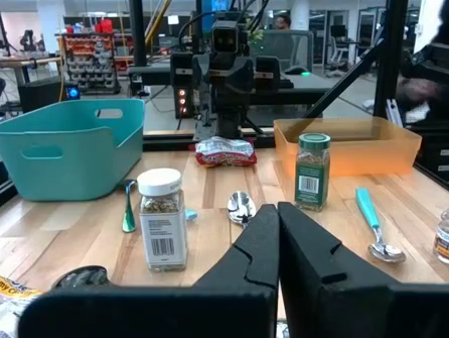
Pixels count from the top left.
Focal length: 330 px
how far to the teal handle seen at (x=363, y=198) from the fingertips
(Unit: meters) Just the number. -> 0.413
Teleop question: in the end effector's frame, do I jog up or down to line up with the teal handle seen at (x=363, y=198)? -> down
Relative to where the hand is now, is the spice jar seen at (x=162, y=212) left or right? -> left
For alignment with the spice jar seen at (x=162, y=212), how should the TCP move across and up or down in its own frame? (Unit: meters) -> left by 0.095 / down by 0.109
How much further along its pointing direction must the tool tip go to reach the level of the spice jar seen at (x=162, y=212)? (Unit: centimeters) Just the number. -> 19.9
